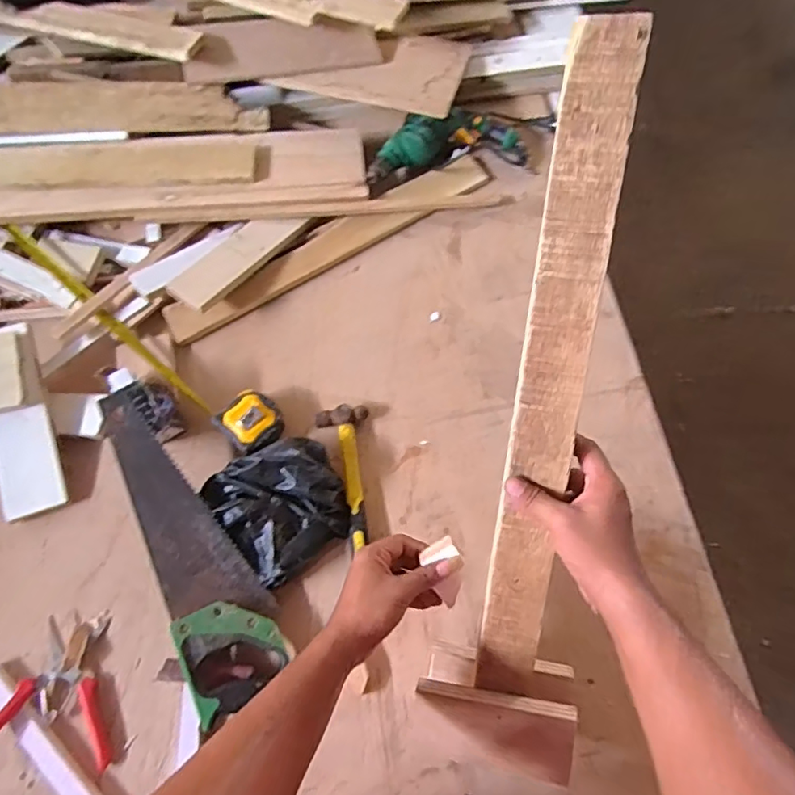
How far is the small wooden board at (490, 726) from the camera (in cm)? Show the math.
Edge pixels: (417, 693), (577, 724)
Physical span ≈ 16.3 cm
Span in pixels = √((577 - 417)² + (724 - 693)²) = 163 px
Focal length ≈ 560 px
Distance from the camera = focal length · physical span / span in pixels = 560 · 16.3 / 163 = 56.0 cm
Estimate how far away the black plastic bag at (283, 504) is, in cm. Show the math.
Edge pixels: (231, 460), (309, 565)
Physical span ≈ 17.0 cm
Span in pixels = √((309 - 231)² + (565 - 460)²) = 131 px
Distance from the camera = focal length · physical span / span in pixels = 560 · 17.0 / 131 = 72.7 cm
